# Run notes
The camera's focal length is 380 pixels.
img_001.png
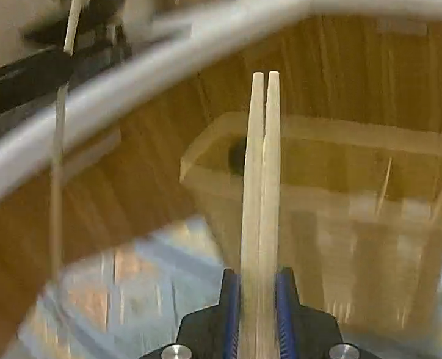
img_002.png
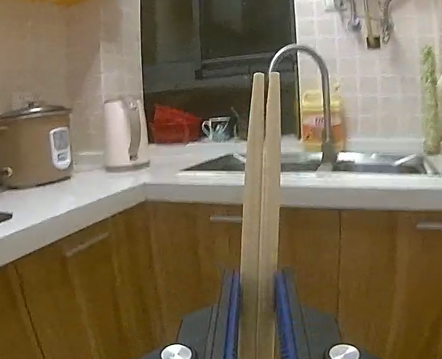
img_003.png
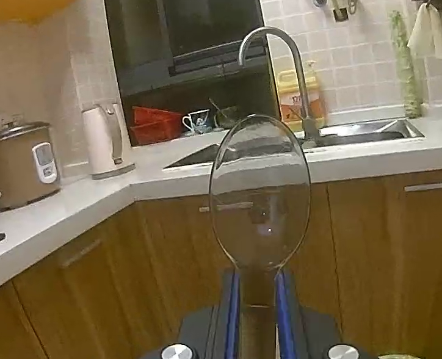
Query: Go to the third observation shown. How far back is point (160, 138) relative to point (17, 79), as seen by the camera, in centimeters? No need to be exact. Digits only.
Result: 29
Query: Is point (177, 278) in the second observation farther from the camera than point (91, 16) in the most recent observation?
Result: no
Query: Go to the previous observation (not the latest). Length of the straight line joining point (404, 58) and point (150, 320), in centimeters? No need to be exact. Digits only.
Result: 125
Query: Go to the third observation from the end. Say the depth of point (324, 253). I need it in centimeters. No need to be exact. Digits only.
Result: 24
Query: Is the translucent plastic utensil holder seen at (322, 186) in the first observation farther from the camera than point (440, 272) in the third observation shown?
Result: no
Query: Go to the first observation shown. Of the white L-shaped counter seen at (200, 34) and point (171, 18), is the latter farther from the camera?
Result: yes
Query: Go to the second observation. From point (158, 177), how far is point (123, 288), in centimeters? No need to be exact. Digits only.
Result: 32
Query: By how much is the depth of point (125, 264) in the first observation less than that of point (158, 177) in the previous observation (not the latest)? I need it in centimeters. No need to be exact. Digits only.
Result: 64
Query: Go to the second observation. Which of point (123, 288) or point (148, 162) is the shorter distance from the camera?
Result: point (123, 288)
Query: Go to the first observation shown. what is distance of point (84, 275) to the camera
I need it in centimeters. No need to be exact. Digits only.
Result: 43
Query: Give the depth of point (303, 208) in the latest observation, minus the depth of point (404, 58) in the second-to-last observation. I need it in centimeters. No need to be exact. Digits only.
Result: -108
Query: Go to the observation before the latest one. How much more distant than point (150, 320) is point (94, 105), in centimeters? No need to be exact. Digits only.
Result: 39
